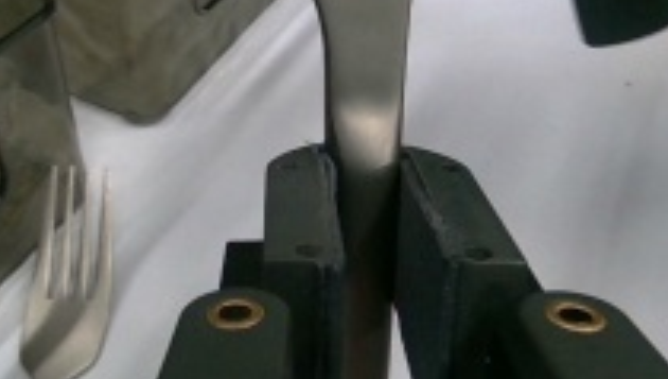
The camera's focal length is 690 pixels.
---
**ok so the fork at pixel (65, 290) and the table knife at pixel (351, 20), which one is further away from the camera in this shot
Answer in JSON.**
{"result": "fork"}

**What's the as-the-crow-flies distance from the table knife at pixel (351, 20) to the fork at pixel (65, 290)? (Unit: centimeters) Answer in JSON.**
{"result_cm": 14.7}

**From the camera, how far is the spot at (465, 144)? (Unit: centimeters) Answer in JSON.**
{"result_cm": 26.9}

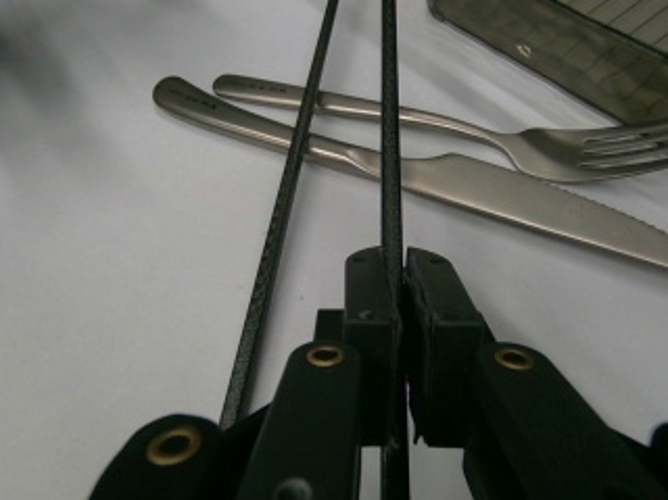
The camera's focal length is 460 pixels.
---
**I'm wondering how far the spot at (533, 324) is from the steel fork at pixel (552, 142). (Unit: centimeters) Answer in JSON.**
{"result_cm": 7.0}

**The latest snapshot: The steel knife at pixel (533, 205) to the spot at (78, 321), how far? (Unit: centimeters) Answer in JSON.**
{"result_cm": 16.1}

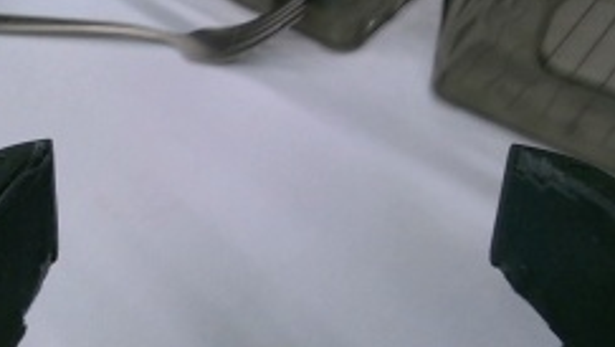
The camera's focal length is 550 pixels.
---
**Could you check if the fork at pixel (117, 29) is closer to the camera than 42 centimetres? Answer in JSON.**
{"result": true}

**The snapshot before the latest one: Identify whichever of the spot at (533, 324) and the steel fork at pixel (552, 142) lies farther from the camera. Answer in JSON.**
{"result": "steel fork at pixel (552, 142)"}

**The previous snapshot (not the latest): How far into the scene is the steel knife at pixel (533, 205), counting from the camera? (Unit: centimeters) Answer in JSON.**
{"result_cm": 14.7}

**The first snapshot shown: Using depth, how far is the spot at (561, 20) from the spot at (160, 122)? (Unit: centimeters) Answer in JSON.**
{"result_cm": 19.7}

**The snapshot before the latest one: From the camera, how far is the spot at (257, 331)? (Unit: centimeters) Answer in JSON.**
{"result_cm": 14.7}

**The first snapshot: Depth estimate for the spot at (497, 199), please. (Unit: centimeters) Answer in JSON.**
{"result_cm": 25.3}

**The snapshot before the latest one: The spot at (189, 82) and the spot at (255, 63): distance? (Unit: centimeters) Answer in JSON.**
{"result_cm": 3.3}

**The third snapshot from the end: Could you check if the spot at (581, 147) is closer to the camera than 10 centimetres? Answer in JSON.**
{"result": false}

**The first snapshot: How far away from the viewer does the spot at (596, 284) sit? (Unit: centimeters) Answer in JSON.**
{"result_cm": 23.1}

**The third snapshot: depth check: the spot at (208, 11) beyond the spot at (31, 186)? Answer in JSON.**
{"result": true}

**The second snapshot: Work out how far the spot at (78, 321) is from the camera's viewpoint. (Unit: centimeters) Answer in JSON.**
{"result_cm": 16.1}

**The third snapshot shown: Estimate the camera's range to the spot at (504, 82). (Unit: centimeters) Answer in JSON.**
{"result_cm": 18.9}

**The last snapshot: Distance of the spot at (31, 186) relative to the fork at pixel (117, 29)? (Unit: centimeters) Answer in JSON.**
{"result_cm": 18.6}

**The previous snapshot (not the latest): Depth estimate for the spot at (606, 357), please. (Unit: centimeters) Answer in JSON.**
{"result_cm": 12.4}

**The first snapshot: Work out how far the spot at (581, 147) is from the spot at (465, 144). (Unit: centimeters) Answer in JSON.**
{"result_cm": 4.6}

